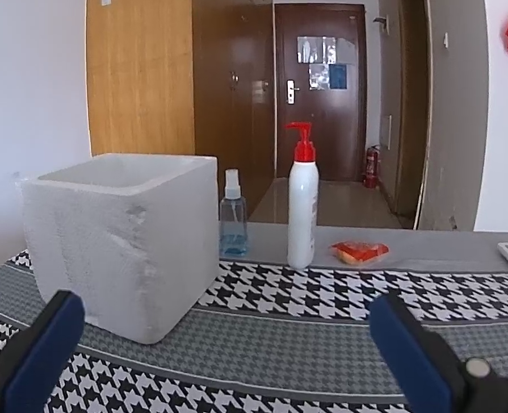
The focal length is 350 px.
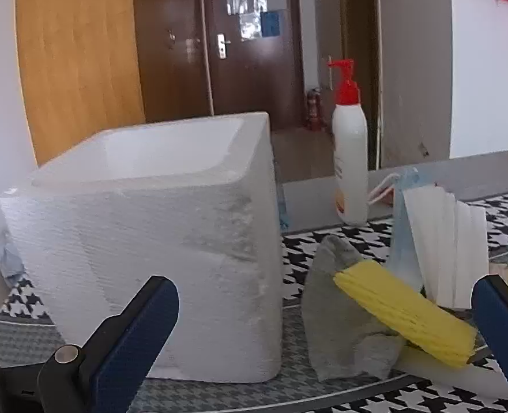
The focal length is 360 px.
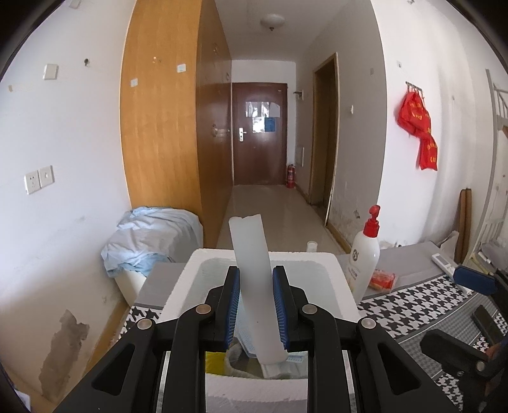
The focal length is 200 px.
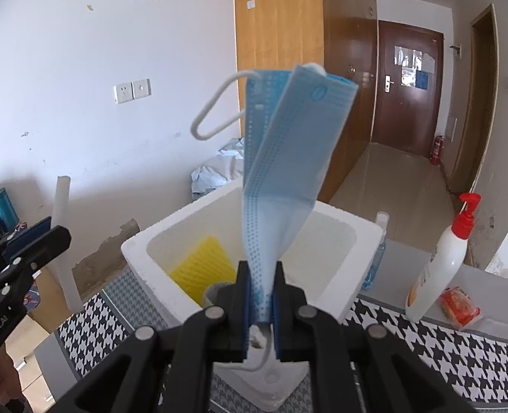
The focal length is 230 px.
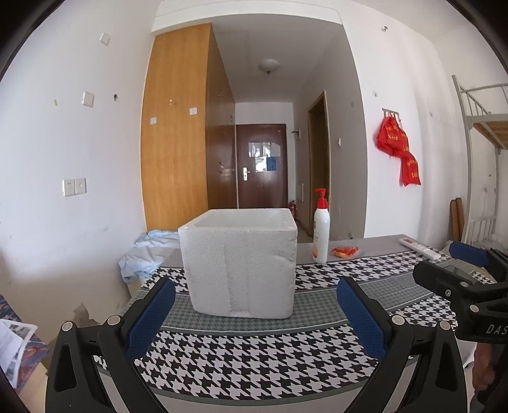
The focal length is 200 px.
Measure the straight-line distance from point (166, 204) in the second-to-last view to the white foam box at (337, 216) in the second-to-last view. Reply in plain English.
Around 1.2m.
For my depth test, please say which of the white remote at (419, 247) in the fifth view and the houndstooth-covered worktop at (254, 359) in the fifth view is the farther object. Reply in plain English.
The white remote.
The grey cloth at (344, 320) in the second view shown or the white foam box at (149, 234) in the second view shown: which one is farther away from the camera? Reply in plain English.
It's the grey cloth.
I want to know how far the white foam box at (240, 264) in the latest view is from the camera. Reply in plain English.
About 0.3m.
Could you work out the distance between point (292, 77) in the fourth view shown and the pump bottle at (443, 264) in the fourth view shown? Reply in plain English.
The distance is about 0.3m.
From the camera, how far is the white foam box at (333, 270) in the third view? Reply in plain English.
Looks like 0.2m.
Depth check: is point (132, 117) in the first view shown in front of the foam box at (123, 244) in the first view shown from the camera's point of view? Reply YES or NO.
NO
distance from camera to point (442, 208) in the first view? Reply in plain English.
Close to 1.7m.
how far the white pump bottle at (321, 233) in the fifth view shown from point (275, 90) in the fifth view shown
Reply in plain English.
Around 3.4m, point to point.
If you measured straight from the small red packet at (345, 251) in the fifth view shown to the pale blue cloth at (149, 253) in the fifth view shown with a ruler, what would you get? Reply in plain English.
1.2m or so.
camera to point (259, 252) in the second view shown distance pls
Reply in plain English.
Approximately 0.2m.
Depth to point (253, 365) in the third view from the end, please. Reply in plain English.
0.2m or so.
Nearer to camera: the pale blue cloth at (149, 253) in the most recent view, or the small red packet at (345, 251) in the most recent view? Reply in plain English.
It looks like the small red packet is nearer.
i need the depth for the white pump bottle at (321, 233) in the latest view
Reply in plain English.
Roughly 0.5m from the viewpoint.
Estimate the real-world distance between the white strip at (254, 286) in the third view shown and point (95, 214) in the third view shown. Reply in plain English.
My estimate is 1.2m.
